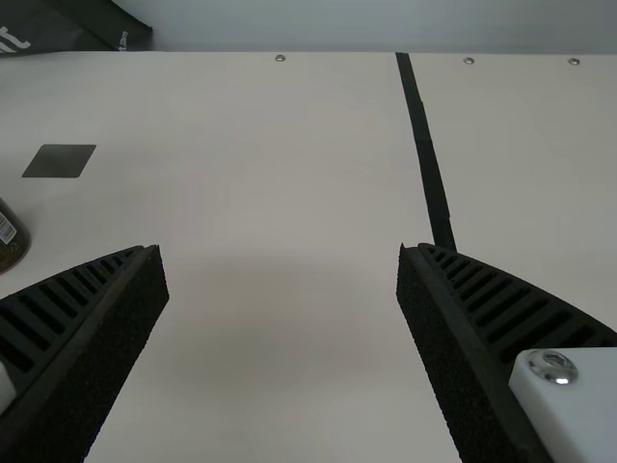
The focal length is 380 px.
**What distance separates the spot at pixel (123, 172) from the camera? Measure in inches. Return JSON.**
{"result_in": 14.2}

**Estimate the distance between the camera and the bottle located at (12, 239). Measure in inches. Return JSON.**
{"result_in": 11.3}

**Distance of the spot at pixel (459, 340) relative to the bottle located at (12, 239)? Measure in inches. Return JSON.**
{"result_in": 13.0}

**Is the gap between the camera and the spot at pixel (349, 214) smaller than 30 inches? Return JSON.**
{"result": true}

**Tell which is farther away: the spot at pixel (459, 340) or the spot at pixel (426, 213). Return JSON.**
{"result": "spot at pixel (426, 213)"}

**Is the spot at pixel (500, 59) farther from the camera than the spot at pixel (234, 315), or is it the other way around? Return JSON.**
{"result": "spot at pixel (500, 59)"}

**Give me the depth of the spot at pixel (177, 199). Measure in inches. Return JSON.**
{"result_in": 13.6}

